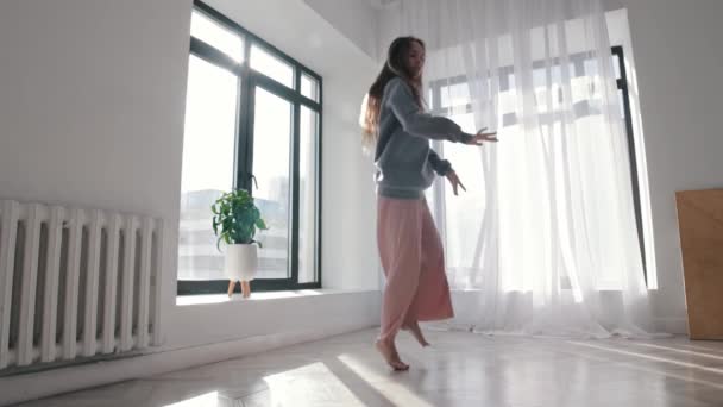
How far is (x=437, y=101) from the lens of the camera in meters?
3.59

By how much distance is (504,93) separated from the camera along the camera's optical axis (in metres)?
3.40

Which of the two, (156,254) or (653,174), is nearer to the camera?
(156,254)

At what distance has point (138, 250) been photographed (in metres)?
1.83

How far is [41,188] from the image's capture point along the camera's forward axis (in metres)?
1.55

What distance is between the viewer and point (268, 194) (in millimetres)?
3381

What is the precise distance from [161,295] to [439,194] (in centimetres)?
216

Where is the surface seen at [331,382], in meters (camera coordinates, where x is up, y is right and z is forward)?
(-0.62, -0.11, 1.64)

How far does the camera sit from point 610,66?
3.04 m

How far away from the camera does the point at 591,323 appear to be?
111 inches

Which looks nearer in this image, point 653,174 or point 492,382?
point 492,382

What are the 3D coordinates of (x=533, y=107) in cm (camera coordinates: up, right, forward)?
(65, 117, 321)

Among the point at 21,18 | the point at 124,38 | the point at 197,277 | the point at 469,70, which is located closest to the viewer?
the point at 21,18

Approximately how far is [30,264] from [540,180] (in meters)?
2.81

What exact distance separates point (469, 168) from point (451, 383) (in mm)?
2109

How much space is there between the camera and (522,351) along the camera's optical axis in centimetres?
228

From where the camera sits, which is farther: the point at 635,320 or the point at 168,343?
the point at 635,320

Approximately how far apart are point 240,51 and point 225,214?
1.29m

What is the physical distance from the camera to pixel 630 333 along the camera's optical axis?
8.98 feet

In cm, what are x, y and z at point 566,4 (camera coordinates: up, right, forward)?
(135, 139, 322)

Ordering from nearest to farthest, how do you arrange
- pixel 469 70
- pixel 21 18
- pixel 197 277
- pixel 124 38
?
pixel 21 18 < pixel 124 38 < pixel 197 277 < pixel 469 70

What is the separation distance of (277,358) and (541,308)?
172 cm

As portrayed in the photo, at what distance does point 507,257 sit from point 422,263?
1420 mm
